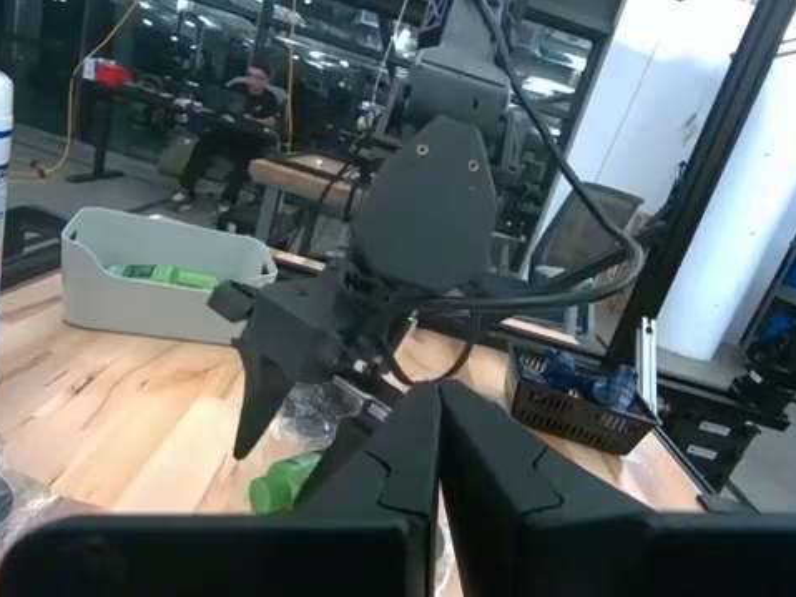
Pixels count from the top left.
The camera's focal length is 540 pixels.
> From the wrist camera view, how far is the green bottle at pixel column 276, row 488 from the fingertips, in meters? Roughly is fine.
0.26 meters
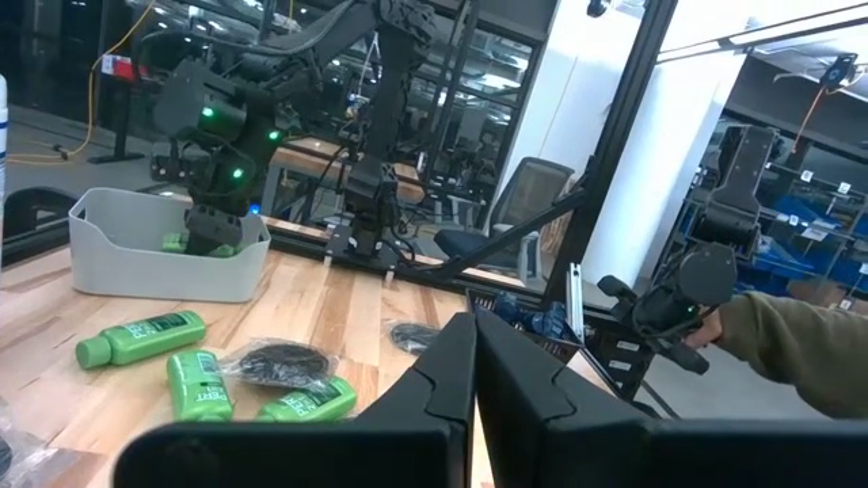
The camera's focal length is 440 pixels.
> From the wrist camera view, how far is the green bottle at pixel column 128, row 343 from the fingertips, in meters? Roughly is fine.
0.38 meters
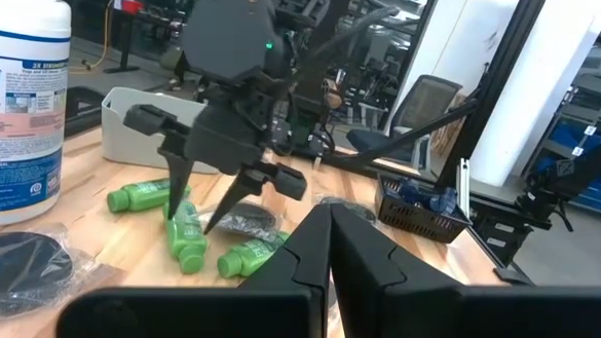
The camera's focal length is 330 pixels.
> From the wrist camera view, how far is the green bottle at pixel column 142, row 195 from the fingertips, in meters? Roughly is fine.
0.35 meters
